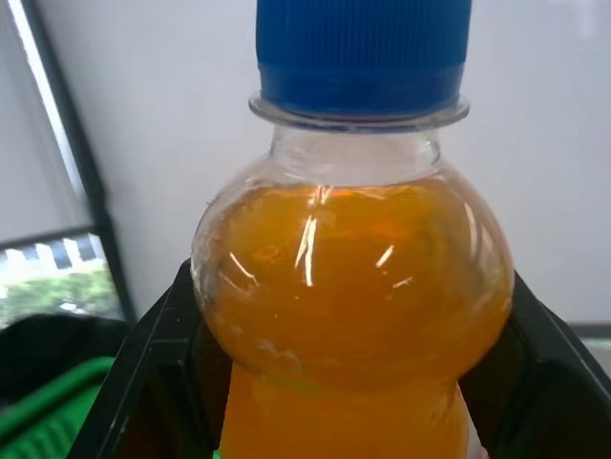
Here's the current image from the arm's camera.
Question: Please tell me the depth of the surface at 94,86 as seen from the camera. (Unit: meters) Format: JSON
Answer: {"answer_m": 0.693}

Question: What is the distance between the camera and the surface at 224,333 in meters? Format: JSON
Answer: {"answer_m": 0.066}

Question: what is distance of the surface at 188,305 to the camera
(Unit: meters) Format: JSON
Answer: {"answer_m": 0.068}

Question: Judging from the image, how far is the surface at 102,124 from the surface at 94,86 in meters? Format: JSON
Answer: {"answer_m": 0.069}

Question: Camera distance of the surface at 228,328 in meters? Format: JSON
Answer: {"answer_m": 0.065}

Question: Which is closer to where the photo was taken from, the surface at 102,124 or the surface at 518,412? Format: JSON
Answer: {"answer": "surface at 518,412"}

